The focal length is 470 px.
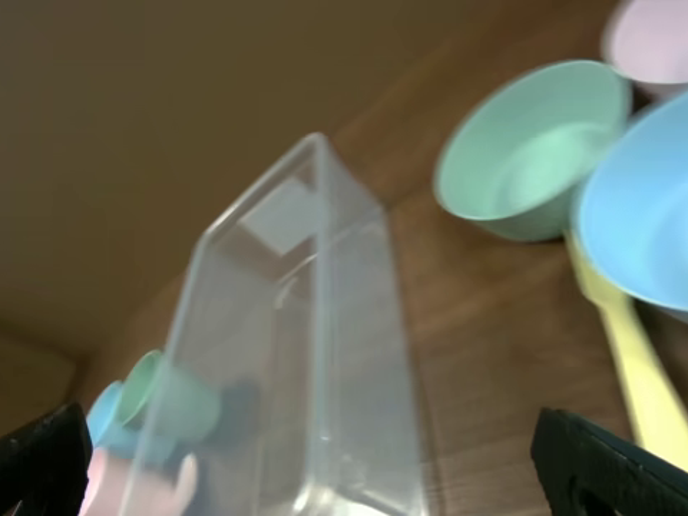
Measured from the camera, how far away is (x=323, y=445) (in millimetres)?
204

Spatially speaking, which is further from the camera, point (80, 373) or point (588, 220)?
point (80, 373)

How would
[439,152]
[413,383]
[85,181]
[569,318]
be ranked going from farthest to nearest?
[85,181]
[439,152]
[413,383]
[569,318]

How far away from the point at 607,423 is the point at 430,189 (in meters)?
0.237

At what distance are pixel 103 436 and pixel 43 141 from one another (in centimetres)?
44.5

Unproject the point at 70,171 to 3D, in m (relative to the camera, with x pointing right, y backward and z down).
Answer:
(-0.407, -0.672, -0.129)

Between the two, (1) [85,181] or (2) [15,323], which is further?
(2) [15,323]

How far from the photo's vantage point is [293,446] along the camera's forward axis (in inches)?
14.03

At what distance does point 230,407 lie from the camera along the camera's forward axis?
1.264ft

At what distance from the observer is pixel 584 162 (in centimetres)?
30.1

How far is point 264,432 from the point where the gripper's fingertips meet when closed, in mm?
324

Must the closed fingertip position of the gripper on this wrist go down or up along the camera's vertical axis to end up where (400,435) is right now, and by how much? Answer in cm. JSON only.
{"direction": "down", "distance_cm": 6.7}

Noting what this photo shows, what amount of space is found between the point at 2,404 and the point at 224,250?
724mm

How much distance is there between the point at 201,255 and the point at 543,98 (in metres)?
0.325

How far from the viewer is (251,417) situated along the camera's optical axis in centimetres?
39.8

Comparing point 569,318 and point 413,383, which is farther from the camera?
point 413,383

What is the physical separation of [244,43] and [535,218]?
437 millimetres

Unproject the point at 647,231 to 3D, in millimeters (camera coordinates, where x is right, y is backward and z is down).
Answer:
(157, -246, -14)

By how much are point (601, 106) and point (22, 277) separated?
0.928 m

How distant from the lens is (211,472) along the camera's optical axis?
34.2 cm

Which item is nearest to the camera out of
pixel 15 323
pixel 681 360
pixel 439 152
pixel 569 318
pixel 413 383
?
pixel 681 360

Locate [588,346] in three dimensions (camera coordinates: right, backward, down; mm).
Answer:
(123, -239, 44)

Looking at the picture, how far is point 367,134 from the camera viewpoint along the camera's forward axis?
55.2 centimetres

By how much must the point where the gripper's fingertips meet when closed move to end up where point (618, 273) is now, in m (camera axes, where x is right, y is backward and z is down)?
(0.130, -0.122, -0.028)

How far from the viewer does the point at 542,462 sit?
0.311ft

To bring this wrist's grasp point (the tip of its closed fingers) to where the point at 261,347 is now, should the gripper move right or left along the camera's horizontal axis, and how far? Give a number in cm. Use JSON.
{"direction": "left", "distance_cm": 7.6}

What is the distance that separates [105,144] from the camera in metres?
0.645
